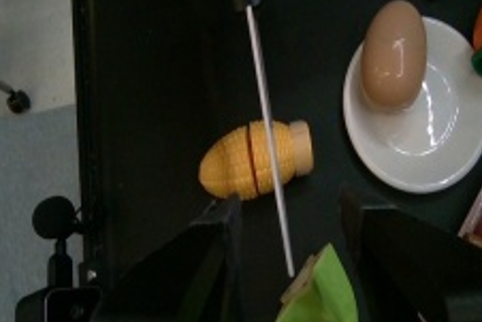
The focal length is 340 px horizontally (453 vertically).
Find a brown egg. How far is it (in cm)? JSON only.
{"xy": [389, 52], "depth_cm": 21.6}
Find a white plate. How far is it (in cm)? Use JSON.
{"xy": [438, 129], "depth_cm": 23.7}
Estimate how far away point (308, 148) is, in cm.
23.6
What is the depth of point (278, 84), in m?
0.271
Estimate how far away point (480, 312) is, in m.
0.071
